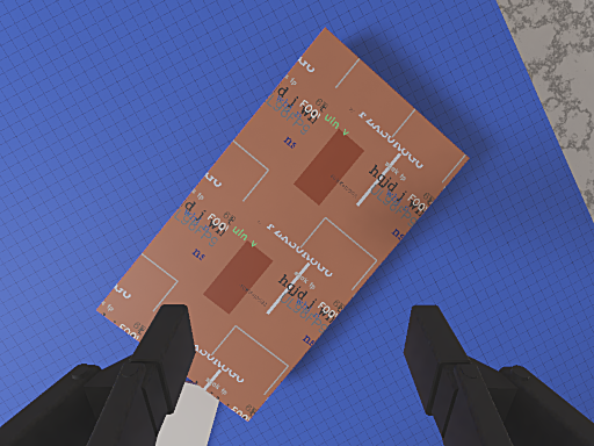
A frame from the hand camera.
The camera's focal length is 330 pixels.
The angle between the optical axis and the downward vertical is 6 degrees.
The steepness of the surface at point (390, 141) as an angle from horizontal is 0 degrees.
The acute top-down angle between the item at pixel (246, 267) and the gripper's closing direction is 50 degrees.
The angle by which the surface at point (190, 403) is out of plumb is 90 degrees.
